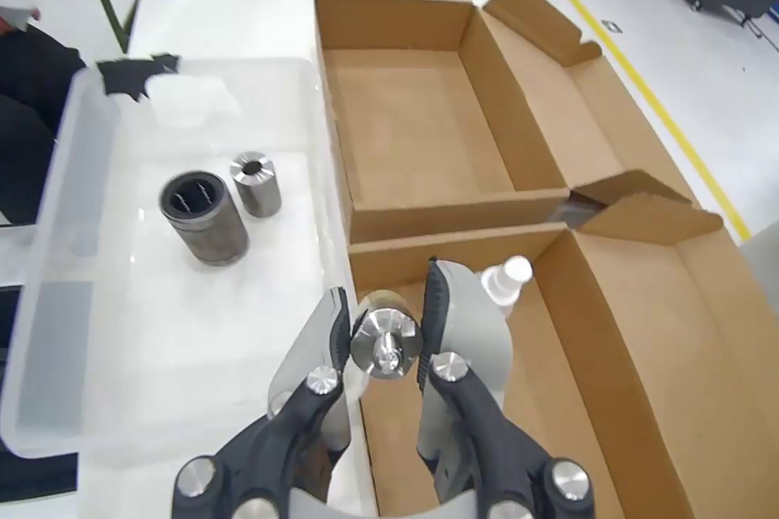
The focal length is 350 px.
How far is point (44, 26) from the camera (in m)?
1.186
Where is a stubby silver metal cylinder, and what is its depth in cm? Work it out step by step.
Position in the image: (210, 215)
Opposite edges: (180, 237), (231, 199)
Size in the image = sqrt((231 - 180)**2 + (237 - 199)**2) = 64 px
True size ~ 5.1 cm
Depth = focal length * true size / size in the image = 350 * 5.1 / 64 = 27.9 cm
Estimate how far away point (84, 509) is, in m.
0.229
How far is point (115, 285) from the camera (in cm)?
29.3
